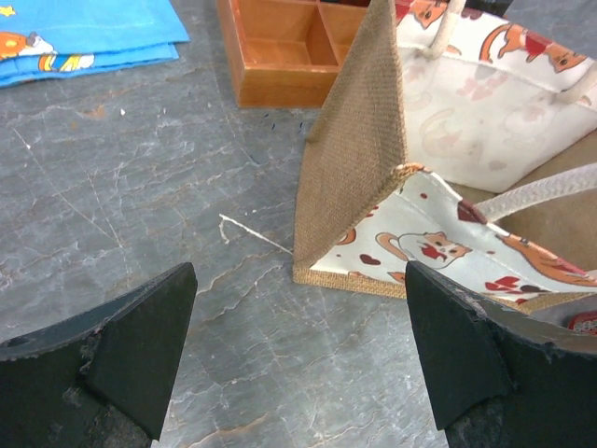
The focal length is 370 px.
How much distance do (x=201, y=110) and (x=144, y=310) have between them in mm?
258

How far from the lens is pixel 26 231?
0.244 meters

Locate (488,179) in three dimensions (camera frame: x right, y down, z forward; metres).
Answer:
(0.177, -0.042, 0.348)

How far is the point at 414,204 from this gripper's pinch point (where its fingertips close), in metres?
0.068

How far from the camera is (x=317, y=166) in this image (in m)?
0.275

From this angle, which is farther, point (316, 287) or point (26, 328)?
point (316, 287)

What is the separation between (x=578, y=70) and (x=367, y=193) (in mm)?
191

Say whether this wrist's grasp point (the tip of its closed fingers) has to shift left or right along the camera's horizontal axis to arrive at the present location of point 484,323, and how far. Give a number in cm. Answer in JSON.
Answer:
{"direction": "right", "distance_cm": 4.5}

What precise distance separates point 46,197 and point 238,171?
0.140m

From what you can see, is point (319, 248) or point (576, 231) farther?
point (576, 231)

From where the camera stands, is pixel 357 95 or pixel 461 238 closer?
pixel 461 238

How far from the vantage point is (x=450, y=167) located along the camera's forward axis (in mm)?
345

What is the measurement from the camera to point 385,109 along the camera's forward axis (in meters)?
0.180

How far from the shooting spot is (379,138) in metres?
0.182

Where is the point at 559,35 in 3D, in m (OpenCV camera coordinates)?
(0.398, -0.293, 0.562)

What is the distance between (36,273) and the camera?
0.772 feet

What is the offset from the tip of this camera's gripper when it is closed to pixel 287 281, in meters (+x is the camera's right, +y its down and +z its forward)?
(-0.010, 0.025, 0.131)

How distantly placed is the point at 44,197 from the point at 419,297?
26.2 centimetres

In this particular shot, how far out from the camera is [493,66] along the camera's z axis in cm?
25.4

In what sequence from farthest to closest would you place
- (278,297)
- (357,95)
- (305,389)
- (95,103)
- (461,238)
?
(95,103) → (278,297) → (305,389) → (357,95) → (461,238)

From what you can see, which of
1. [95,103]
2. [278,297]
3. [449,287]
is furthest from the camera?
[95,103]

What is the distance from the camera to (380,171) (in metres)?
0.175

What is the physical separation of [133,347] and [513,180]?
1.148ft

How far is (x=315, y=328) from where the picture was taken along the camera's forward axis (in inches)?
10.68

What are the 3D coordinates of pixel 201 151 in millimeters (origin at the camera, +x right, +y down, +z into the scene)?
(-87, -60, 305)

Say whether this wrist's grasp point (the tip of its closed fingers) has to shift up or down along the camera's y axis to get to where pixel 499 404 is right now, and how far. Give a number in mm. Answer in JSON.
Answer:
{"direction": "down", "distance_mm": 20}

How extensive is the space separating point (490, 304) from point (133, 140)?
0.285 metres
